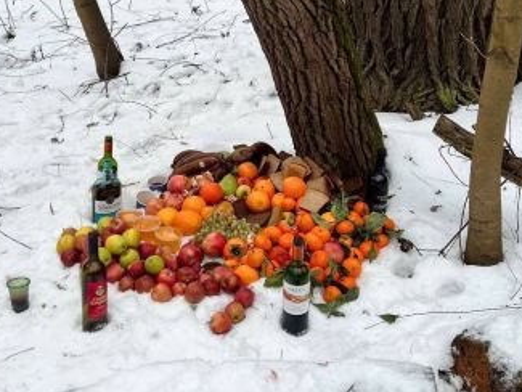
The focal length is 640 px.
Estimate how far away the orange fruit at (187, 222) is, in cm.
308.2
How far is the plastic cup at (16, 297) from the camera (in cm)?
279.5
